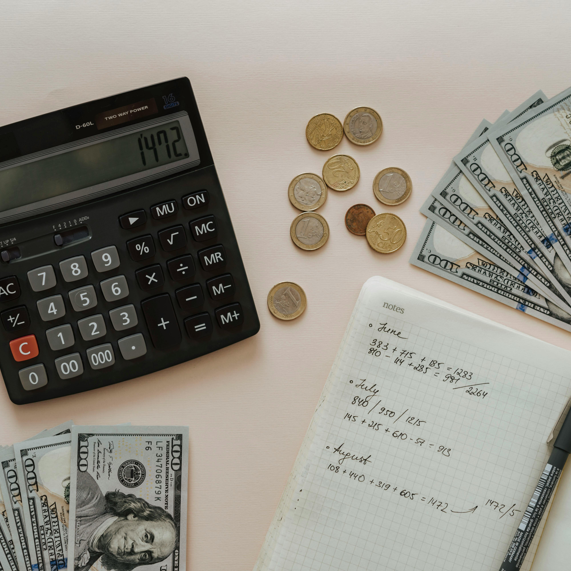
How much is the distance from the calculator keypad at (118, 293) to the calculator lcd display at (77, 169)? 7.4 cm
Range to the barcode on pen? 33.6 cm
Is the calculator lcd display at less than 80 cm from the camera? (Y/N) Y
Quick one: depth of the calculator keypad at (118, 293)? 34.1 cm
